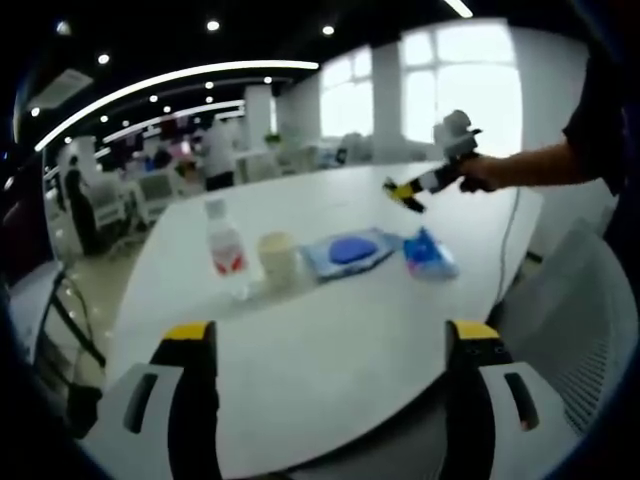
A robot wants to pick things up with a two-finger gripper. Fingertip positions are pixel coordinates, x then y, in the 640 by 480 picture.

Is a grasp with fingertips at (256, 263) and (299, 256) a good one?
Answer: Yes

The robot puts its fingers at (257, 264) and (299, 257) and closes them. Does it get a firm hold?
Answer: Yes

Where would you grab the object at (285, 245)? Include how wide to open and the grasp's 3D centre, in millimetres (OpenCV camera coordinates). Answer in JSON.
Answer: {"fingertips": [[256, 258], [298, 252]], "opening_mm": 75, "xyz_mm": [-88, 37, 366]}

